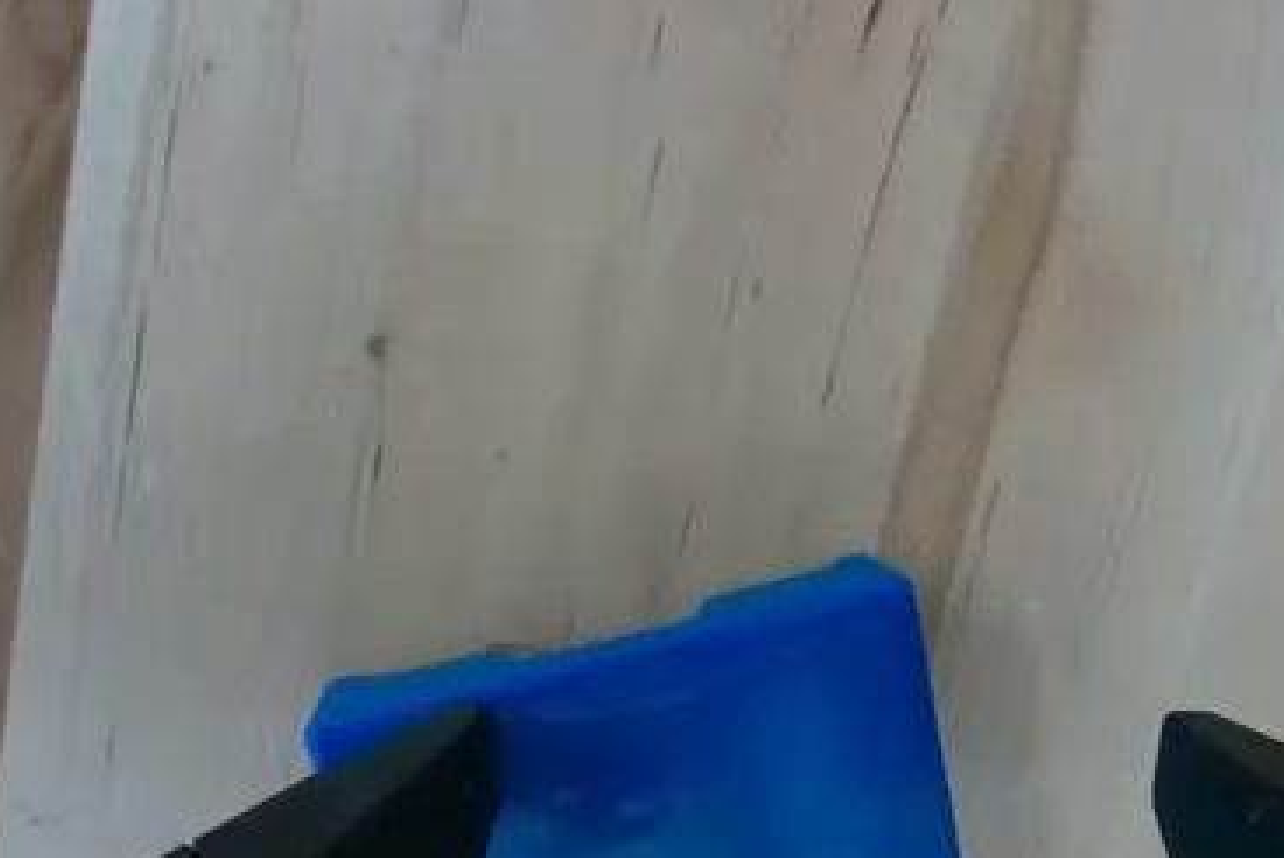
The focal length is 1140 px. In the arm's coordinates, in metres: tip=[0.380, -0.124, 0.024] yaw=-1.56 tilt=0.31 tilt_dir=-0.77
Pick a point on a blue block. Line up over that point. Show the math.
Blue block: pixel (638, 782)
Spot straight below the gripper: (822, 777)
Error right in the picture: about -0.018 m
Error up in the picture: about 0.000 m
Picture right, in the arm's axes = (cos(yaw), sin(yaw)) = (cos(-1.56), sin(-1.56)) = (0.011, -1.000)
Picture up, in the arm's axes = (-sin(yaw), cos(yaw)) = (1.000, 0.011)
Move = error right * picture right + error up * picture up = -0.018 * (0.011, -1.000) + 0.000 * (1.000, 0.011) = (0.000, 0.018) m
Target = tip + move = (0.380, -0.124) + (0.000, 0.018) = (0.380, -0.106) m
Distance to move = sqrt(0.000^2 + 0.018^2) = 0.018 m
Already lined up (within 0.02 m)? 0.018 < 0.02, so yes
